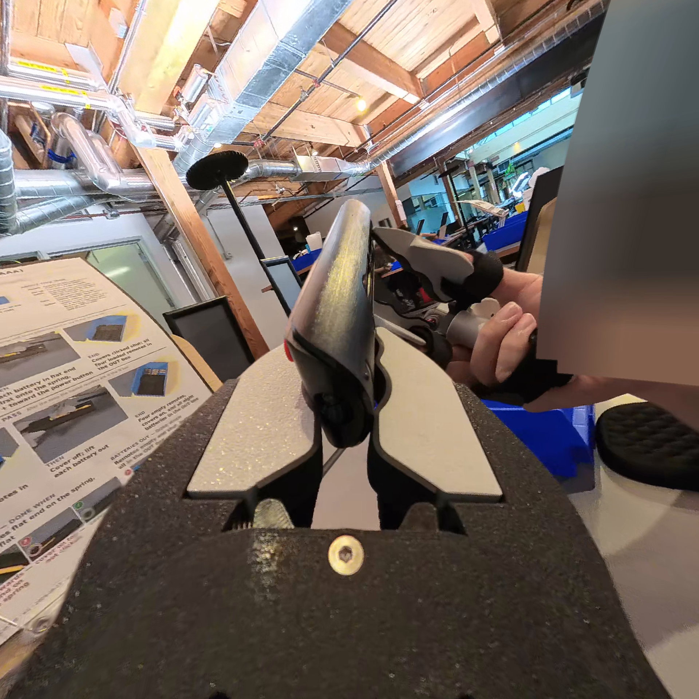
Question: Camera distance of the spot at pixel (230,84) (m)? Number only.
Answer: 2.35

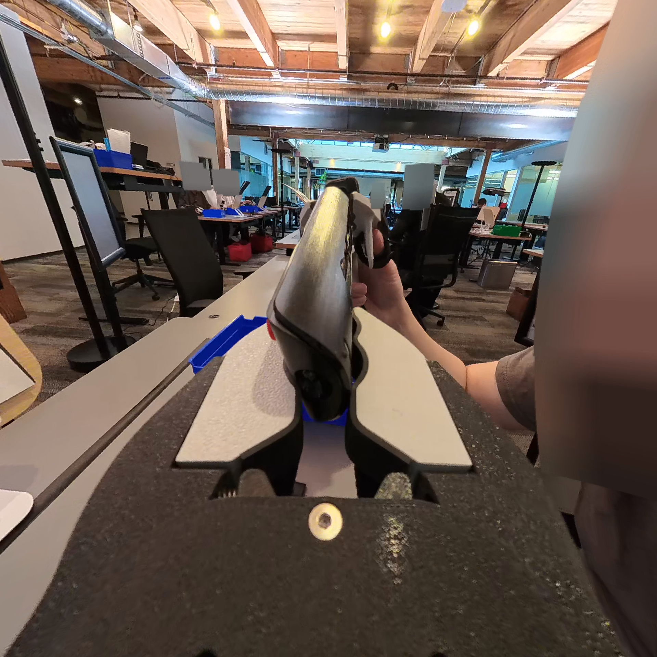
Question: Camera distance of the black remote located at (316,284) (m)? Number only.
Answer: 0.09

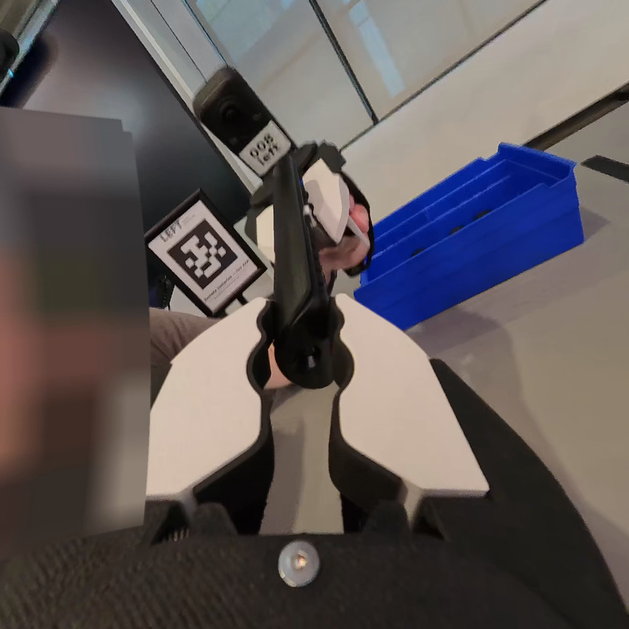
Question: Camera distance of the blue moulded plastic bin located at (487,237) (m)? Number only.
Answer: 0.43

